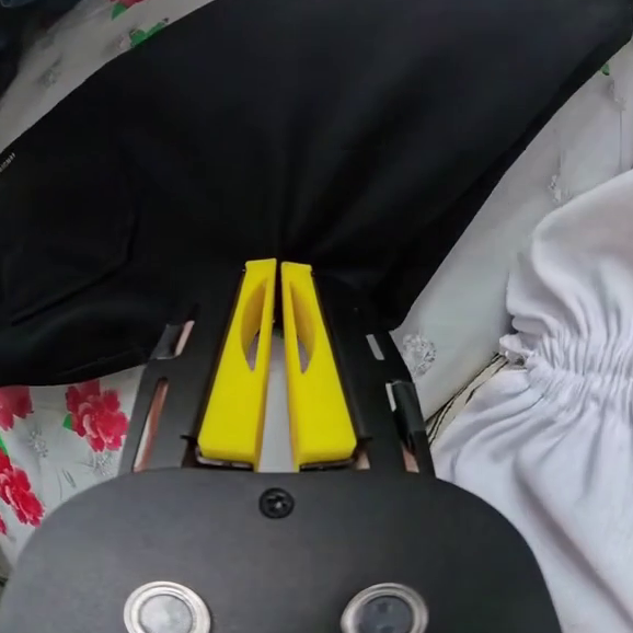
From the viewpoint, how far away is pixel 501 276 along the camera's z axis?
22.4cm

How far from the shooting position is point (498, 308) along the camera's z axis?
227 millimetres

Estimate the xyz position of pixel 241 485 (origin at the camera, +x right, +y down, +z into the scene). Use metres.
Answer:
(-0.013, 0.032, 0.053)

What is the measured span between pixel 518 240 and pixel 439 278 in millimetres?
79

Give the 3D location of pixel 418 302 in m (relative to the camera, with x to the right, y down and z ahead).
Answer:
(0.077, -0.009, 0.227)

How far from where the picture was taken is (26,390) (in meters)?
0.257

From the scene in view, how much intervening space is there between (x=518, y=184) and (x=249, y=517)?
0.287 meters

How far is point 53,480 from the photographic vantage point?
0.894ft

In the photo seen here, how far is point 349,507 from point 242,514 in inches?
0.76

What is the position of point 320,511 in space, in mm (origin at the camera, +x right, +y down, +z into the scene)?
(2, 36, 51)

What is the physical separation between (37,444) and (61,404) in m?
0.104

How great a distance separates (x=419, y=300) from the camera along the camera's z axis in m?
0.227

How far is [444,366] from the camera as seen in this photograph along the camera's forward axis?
23.1 centimetres

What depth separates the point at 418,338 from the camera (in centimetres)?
23.0

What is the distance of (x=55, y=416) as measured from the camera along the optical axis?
257 mm

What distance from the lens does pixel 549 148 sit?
21.1cm
